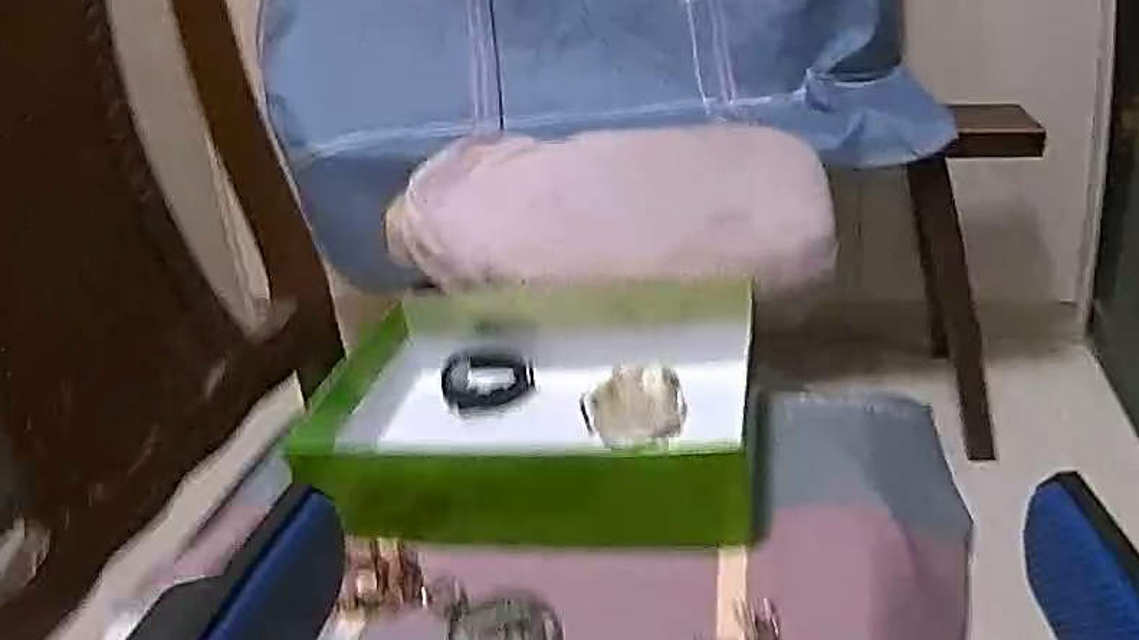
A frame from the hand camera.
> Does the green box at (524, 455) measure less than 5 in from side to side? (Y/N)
N.
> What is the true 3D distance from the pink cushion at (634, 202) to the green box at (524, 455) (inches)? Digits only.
14.2
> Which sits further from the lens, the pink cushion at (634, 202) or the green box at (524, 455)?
pink cushion
